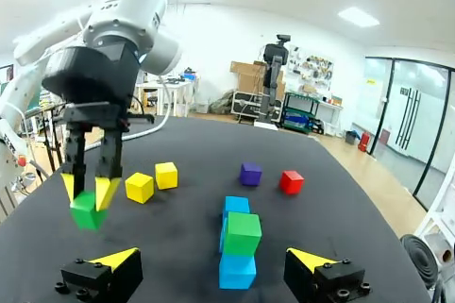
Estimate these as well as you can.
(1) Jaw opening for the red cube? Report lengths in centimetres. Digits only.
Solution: 4.4
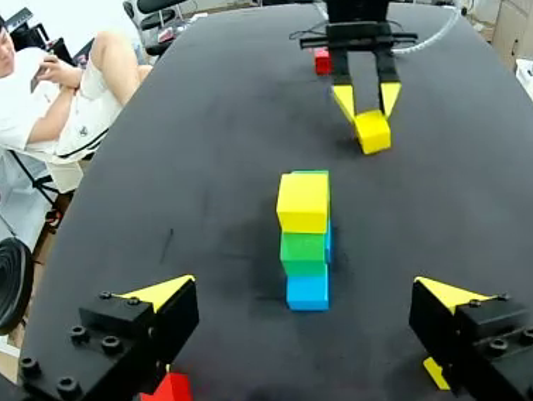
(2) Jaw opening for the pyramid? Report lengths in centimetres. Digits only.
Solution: 3.5
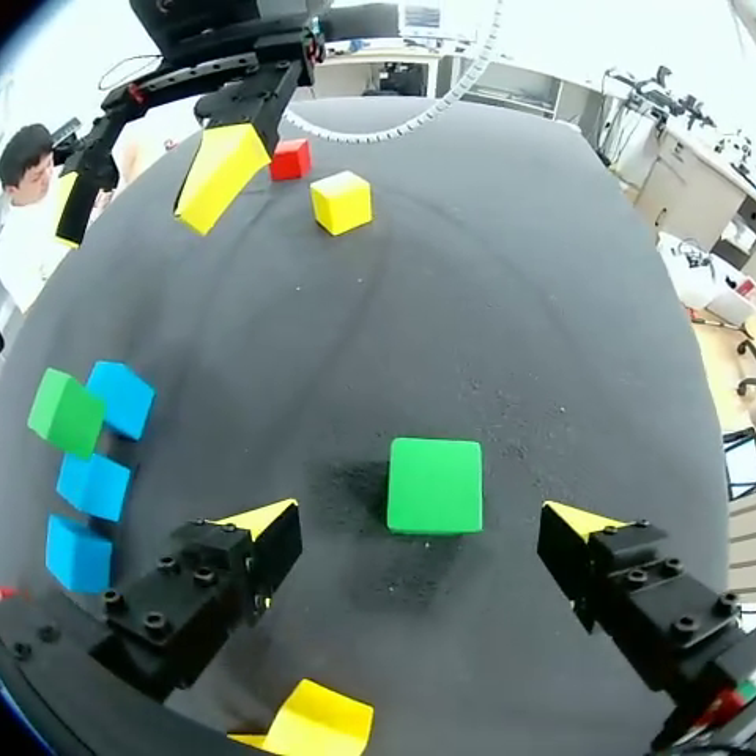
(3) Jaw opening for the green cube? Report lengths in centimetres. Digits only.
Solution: 3.1
